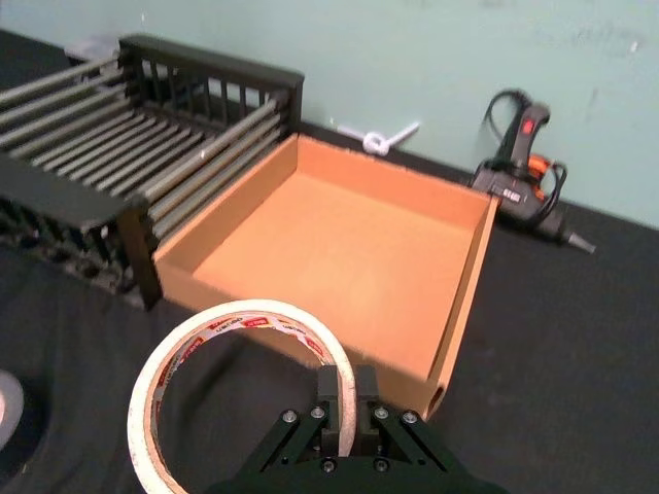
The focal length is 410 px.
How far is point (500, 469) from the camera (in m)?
0.222
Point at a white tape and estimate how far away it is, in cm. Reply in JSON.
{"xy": [254, 314], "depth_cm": 18.9}
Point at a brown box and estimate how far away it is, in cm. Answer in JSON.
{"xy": [372, 244], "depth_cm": 34.9}
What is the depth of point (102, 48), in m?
0.511
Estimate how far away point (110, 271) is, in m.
0.283
